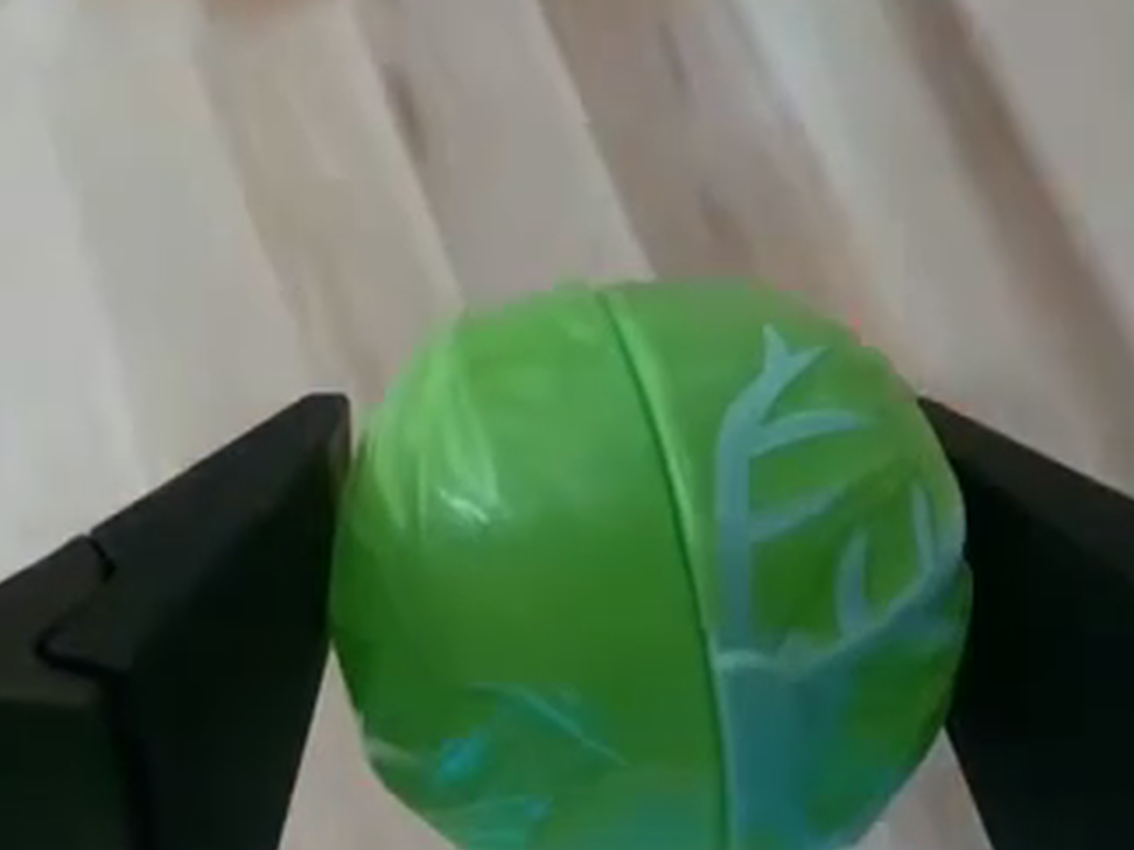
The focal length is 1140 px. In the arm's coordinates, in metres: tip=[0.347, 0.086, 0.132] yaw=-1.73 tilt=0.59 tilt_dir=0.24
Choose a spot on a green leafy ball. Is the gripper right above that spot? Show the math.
Green leafy ball: at (652, 578)
Going straight down, the gripper lands at: (639, 456)
Offset right in the image ≈ 0.007 m
Offset up in the image ≈ -0.008 m
Image right, in the arm's axes = (cos(yaw), sin(yaw)) = (cos(-1.73), sin(-1.73)) = (-0.159, -0.987)
Image up, in the arm's axes = (-sin(yaw), cos(yaw)) = (0.987, -0.159)
Move = offset right × image right + offset up × image up = 0.007 × (-0.159, -0.987) + (-0.008) × (0.987, -0.159) = (-0.009, -0.006) m
Goal = tip + move = (0.347, 0.086) + (-0.009, -0.006) = (0.338, 0.080) m
Distance to move = √((-0.009)² + (-0.006)²) = 0.011 m
Lined up (within 0.02 m)? 0.011 < 0.02, so yes
